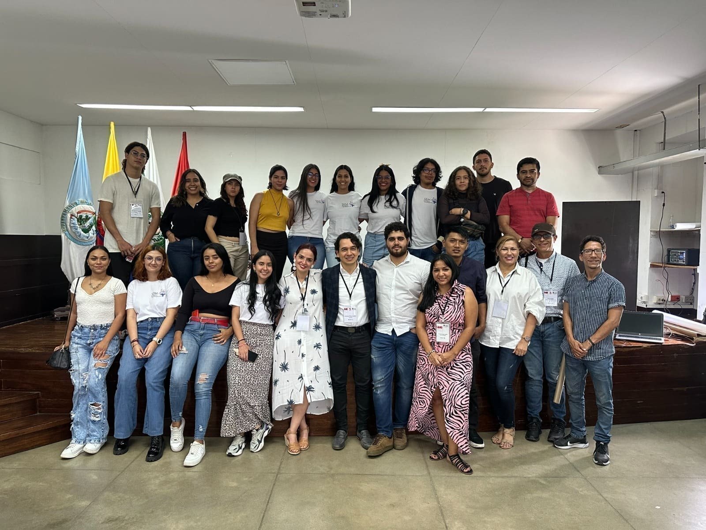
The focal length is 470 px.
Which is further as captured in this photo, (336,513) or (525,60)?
(525,60)

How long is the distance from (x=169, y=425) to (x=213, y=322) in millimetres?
973

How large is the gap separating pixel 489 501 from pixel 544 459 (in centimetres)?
75

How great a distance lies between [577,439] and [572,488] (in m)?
0.64

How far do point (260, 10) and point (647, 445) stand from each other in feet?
14.3

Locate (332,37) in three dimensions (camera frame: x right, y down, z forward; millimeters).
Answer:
(-172, -1903, 3926)

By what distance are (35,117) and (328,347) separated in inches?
248

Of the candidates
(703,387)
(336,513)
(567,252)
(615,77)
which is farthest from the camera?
(567,252)

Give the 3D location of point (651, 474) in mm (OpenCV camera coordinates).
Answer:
(1980, 1389, 3105)

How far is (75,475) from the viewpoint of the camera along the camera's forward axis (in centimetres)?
303

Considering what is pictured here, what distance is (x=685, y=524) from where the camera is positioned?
255 centimetres

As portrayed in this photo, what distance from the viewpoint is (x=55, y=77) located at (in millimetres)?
4988

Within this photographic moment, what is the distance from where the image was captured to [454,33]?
3.83m

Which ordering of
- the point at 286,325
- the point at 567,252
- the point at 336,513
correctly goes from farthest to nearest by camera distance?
1. the point at 567,252
2. the point at 286,325
3. the point at 336,513

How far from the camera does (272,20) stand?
362cm

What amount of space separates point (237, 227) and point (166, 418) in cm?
170

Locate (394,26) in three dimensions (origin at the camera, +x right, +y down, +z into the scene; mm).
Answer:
(330, -1884, 3705)

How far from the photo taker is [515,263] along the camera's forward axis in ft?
11.1

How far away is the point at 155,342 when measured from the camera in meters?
3.36

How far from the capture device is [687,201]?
7.34 m

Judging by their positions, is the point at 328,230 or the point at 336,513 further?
the point at 328,230

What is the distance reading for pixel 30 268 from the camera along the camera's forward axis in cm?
578

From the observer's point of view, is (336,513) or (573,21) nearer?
(336,513)
